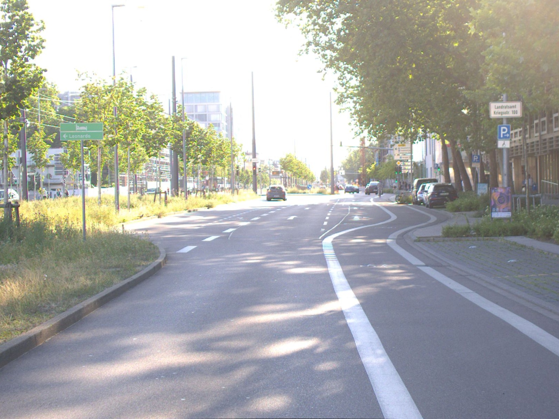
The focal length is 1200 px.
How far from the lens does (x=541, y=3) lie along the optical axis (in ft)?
87.0

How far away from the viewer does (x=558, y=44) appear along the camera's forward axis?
27.0m

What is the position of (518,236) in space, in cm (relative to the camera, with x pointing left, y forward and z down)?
(-629, 3153, 70)

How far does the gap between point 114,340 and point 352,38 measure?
41021mm

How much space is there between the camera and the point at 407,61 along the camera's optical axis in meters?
51.7

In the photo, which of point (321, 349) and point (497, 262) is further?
point (497, 262)

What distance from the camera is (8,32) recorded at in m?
26.2

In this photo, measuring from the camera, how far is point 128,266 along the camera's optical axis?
2157 centimetres

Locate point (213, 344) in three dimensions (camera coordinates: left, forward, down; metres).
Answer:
(0.63, 11.51, 1.29)

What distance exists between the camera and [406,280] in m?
19.5

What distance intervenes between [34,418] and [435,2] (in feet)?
138

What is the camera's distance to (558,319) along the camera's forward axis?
541 inches

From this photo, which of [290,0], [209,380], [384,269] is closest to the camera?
[209,380]

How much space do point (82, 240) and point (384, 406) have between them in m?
19.8

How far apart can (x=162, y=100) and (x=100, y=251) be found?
29111mm

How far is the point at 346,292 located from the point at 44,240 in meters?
9.64

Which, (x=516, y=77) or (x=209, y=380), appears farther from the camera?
(x=516, y=77)

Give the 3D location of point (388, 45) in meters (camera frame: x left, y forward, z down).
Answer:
(-4.40, 48.12, -6.57)

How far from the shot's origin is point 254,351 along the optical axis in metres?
11.1

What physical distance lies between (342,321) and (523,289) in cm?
488

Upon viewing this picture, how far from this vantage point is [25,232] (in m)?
26.3

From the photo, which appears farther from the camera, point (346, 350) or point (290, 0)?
point (290, 0)

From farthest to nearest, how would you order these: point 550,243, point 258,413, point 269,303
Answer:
point 550,243 > point 269,303 > point 258,413
